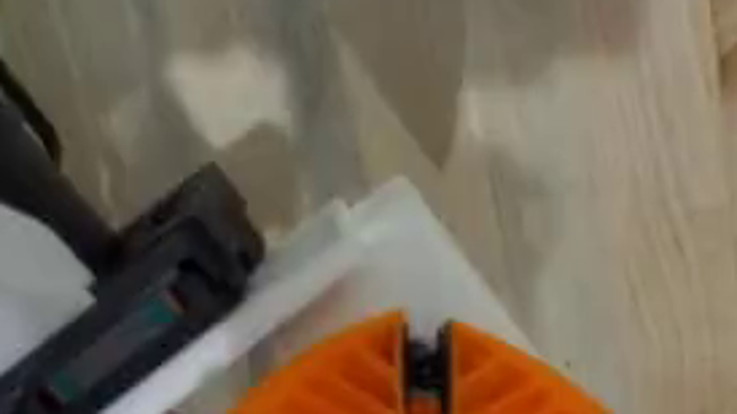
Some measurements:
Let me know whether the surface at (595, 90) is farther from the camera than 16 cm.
Yes

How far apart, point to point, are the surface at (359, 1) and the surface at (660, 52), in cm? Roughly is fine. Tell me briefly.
The real-world distance between the surface at (359, 1) and the surface at (660, 52) is approximately 11 cm.

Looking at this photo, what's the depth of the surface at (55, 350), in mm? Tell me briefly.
The surface at (55, 350) appears at a camera distance of 182 mm.

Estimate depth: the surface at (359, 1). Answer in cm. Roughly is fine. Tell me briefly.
The range from the camera to the surface at (359, 1) is 36 cm.

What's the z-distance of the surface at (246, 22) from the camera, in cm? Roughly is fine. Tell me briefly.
From the viewpoint of this photo, the surface at (246, 22) is 36 cm away.

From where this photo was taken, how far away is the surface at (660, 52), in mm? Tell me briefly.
The surface at (660, 52) lies at roughly 367 mm from the camera.

